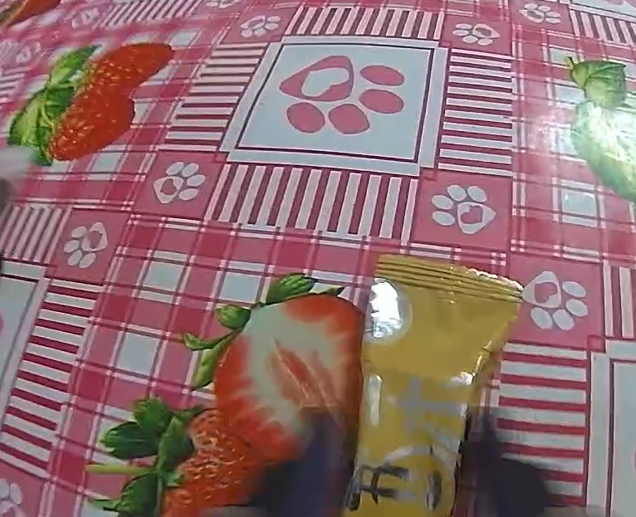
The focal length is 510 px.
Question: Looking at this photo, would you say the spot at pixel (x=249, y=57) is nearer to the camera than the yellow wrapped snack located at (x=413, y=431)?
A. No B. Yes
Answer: A.

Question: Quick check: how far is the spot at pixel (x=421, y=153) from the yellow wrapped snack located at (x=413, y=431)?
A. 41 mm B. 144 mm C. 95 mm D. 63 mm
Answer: C.

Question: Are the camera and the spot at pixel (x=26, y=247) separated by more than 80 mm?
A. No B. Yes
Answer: B.

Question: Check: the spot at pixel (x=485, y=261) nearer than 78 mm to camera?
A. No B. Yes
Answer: A.

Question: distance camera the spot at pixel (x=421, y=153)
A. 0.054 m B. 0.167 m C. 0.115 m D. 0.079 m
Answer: B.

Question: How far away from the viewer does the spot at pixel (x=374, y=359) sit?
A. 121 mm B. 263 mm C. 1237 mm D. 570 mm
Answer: A.

